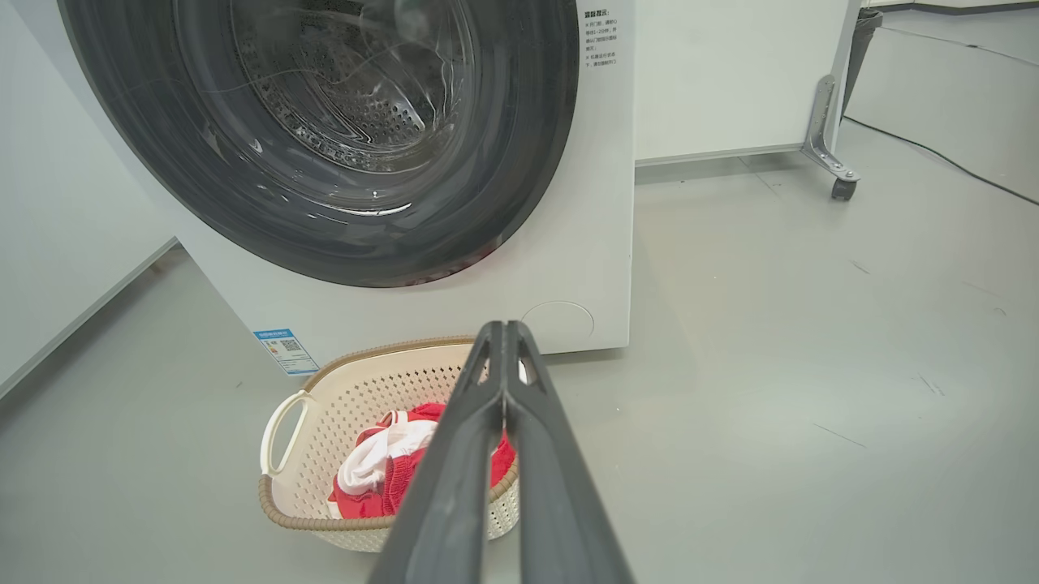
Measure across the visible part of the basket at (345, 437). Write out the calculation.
True size ≈ 23.7 cm
Endpoints: (304, 530), (387, 346)
Apparent size = √((387 − 304)² + (530 − 346)²) = 202 px
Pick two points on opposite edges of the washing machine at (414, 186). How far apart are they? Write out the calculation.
True size ≈ 58.9 cm
Endpoints: (142, 186), (632, 186)
Apparent size = 632 − 142 = 490 px
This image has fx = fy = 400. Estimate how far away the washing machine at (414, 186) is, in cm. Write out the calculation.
Depth = focal length × true size / apparent size = 400 × 58.9 / 490 = 48.1 cm
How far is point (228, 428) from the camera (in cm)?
67.8
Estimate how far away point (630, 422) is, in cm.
56.1
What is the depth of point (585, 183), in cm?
46.9
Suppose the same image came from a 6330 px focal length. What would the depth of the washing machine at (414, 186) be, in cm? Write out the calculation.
Depth = focal length × true size / apparent size = 6330 × 58.9 / 490 = 760.9 cm
